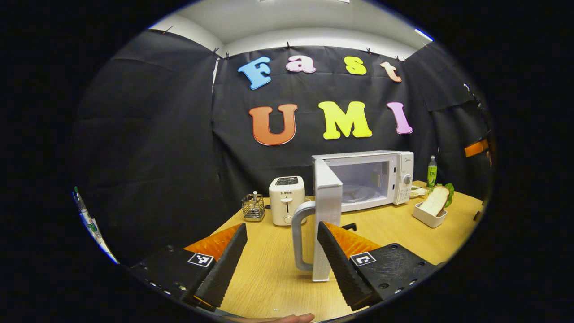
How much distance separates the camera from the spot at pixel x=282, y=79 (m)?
Roughly 0.825 metres.
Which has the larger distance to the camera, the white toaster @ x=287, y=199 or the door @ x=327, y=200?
The white toaster sits farther back.
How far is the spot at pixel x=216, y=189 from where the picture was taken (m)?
Depth: 0.798 metres.
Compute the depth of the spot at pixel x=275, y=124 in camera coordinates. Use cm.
Estimated at 84.0 centimetres.
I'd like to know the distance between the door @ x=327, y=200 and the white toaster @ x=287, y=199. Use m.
Somewhere around 0.294 metres.
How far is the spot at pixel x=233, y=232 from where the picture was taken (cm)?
Approximately 11.7 centimetres.
